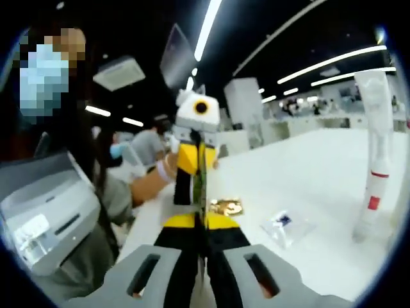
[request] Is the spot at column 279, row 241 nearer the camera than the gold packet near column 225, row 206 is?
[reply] yep
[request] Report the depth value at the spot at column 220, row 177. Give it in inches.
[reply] I'd say 15.9 in.
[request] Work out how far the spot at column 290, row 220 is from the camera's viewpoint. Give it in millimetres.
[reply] Around 146 mm.
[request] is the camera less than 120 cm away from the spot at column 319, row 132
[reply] yep
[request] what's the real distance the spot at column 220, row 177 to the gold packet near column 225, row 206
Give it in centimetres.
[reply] Roughly 16.8 cm.
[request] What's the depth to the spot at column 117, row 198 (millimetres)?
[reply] Somewhere near 267 mm.
